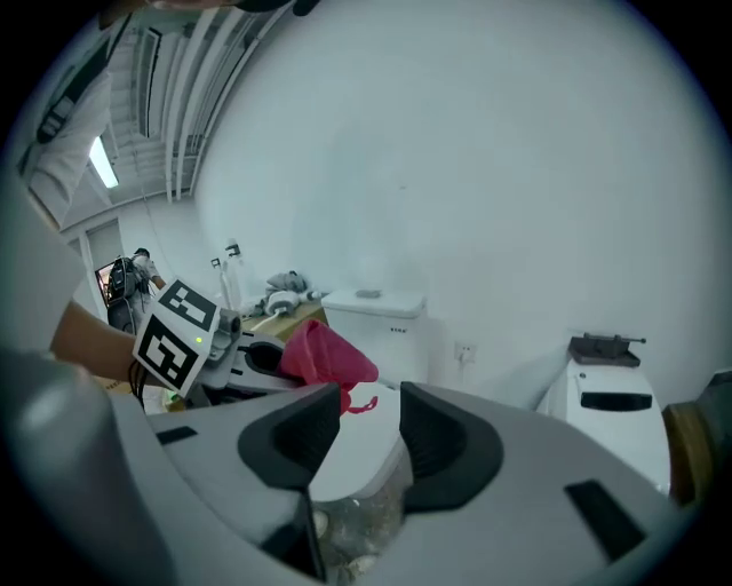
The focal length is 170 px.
**What is the distance between the camera and the lid seen at (x=356, y=450) (cm)? No need to be exact.**
39 cm

**From this vantage point, how far off is the point at (x=483, y=177) (cm)? No need to be exact.**
38 cm

**Would you say the point at (x=263, y=227) or the cloth seen at (x=327, y=355) is farther from the camera?**
the point at (x=263, y=227)

**Is the point at (x=467, y=255) in front of the point at (x=281, y=294), as seen from the camera? Reply YES or NO.**
YES

